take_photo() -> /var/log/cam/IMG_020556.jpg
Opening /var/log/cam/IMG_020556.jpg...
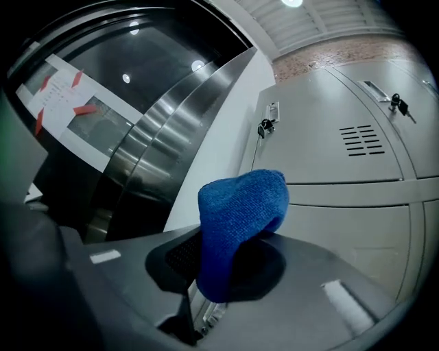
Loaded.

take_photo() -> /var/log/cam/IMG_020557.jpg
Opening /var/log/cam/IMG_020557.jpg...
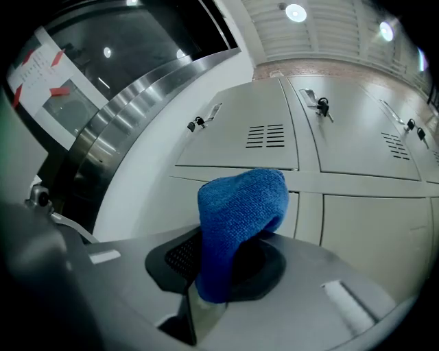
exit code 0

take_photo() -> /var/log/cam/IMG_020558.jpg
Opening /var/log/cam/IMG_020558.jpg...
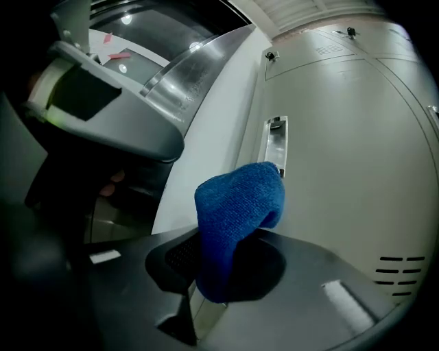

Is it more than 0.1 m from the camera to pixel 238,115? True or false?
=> true
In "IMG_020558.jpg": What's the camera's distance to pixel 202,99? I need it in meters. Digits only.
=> 0.156
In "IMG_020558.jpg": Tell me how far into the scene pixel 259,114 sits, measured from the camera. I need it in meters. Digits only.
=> 0.189
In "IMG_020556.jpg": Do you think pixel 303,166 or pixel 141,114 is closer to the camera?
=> pixel 303,166
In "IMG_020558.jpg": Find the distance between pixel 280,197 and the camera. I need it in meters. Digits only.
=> 0.067
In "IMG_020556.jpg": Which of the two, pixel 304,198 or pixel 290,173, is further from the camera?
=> pixel 290,173
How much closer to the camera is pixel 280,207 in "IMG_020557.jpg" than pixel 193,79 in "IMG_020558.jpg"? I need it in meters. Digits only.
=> 0.075
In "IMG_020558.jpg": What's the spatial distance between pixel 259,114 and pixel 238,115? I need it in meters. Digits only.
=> 0.083
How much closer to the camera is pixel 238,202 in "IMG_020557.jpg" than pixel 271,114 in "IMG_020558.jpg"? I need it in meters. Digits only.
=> 0.098
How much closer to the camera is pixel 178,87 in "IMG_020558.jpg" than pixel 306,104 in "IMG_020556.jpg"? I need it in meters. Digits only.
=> 0.053
